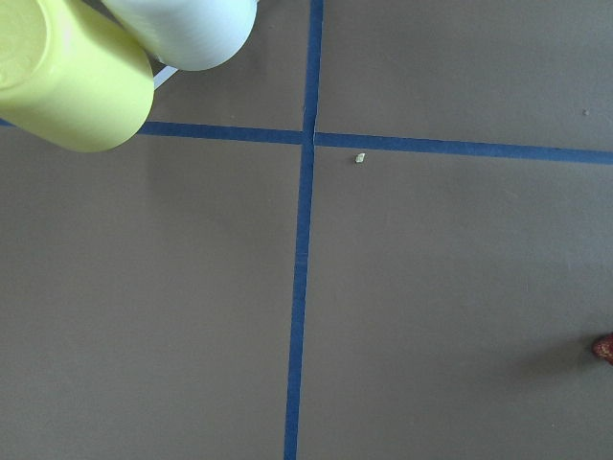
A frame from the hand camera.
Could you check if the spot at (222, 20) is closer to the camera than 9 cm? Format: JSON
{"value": false}

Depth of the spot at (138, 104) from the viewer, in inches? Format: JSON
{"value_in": 9.4}

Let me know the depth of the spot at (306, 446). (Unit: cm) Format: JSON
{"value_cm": 34.5}

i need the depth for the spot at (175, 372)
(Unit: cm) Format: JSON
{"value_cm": 33.9}

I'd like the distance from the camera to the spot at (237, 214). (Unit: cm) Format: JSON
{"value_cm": 33.3}

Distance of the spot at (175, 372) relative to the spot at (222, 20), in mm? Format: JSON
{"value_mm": 249}

